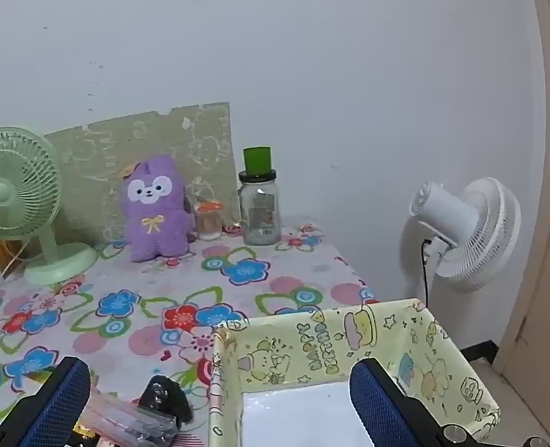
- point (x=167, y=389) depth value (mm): 269
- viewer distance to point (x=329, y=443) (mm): 254
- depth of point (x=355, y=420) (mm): 276
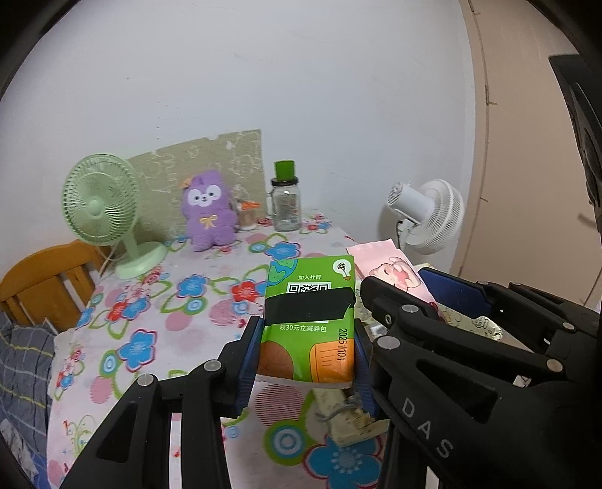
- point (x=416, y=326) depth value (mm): 72
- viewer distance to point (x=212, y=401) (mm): 63
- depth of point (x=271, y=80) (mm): 517
